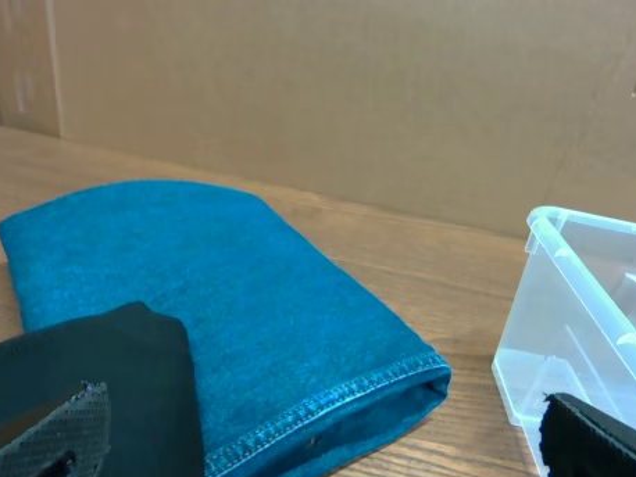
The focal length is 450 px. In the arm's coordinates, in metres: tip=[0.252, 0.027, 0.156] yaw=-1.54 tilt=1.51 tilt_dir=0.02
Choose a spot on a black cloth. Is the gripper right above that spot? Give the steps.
Black cloth: at (120, 348)
Spot straight below the gripper: below the picture
Error right in the picture ~ -0.080 m
Error up in the picture ~ 0.092 m
Picture right, in the arm's axes = (cos(yaw), sin(yaw)) = (cos(-1.54), sin(-1.54)) = (0.031, -1.000)
Picture up, in the arm's axes = (-sin(yaw), cos(yaw)) = (1.000, 0.031)
Move = error right * picture right + error up * picture up = -0.080 * (0.031, -1.000) + 0.092 * (1.000, 0.031) = (0.090, 0.083) m
Target = tip + move = (0.252, 0.027) + (0.090, 0.083) = (0.342, 0.110) m
Length of the move = sqrt(0.090**2 + 0.083**2) = 0.122 m
Lined up (within 0.02 m)? 0.122 >= 0.02, so no
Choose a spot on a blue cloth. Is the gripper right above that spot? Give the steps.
Blue cloth: at (324, 379)
Spot straight below the gripper: below the picture
Error right in the picture ~ 0.022 m
Error up in the picture ~ 0.120 m
Picture right, in the arm's axes = (cos(yaw), sin(yaw)) = (cos(-1.54), sin(-1.54)) = (0.031, -1.000)
Picture up, in the arm's axes = (-sin(yaw), cos(yaw)) = (1.000, 0.031)
Move = error right * picture right + error up * picture up = 0.022 * (0.031, -1.000) + 0.120 * (1.000, 0.031) = (0.121, -0.018) m
Target = tip + move = (0.252, 0.027) + (0.121, -0.018) = (0.373, 0.009) m
Length of the move = sqrt(0.121**2 + (-0.018)**2) = 0.122 m
Lined up (within 0.02 m)? 0.122 >= 0.02, so no
